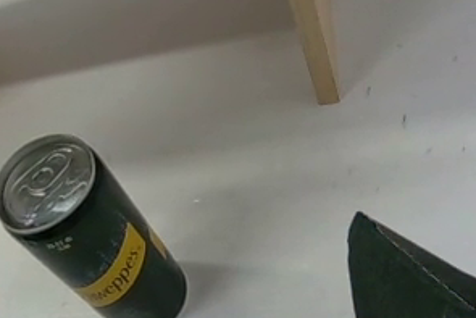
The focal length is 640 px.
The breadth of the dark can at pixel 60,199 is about 5.2cm.
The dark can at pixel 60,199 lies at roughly 29.5cm from the camera.
